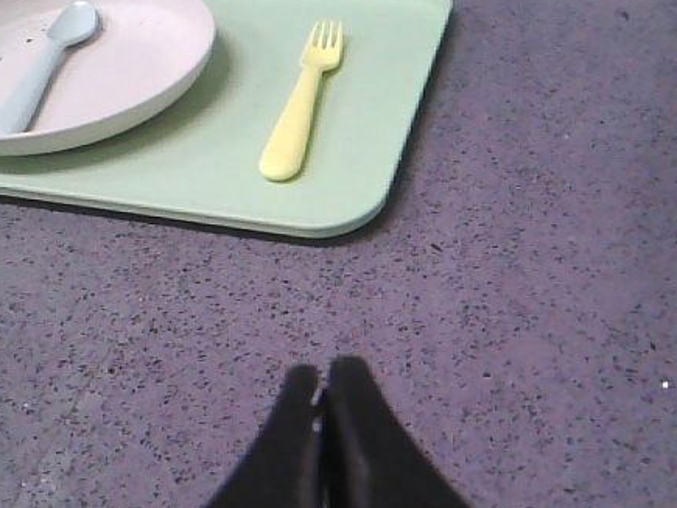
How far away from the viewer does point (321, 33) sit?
19.6 inches.

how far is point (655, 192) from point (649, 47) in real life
5.7 inches.

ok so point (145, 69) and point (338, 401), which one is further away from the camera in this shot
Point (145, 69).

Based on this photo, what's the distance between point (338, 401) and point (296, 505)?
0.9 inches.

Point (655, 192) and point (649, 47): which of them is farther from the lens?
Point (649, 47).

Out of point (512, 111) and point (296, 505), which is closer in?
Point (296, 505).

